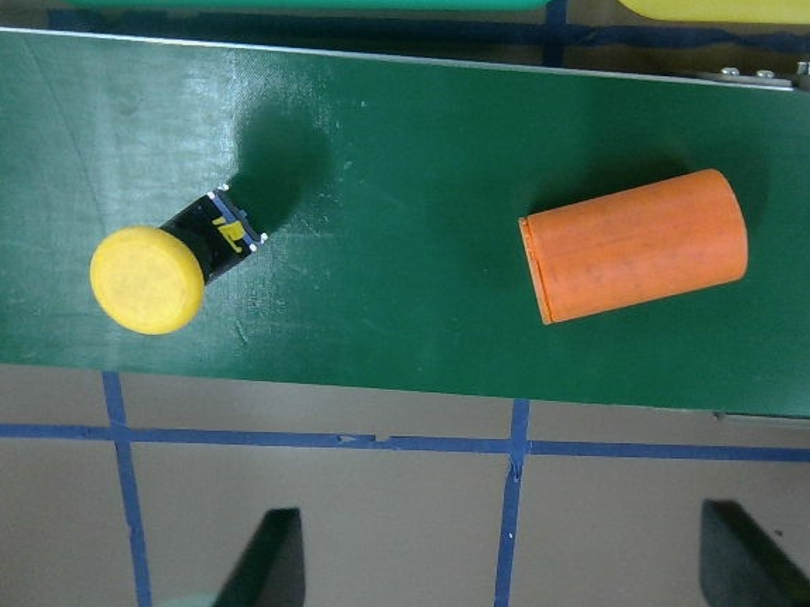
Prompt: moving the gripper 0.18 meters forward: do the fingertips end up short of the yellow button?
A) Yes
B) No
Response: B) No

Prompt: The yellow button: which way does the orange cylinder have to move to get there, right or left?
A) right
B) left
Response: B) left

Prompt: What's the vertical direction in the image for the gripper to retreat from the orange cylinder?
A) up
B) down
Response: B) down

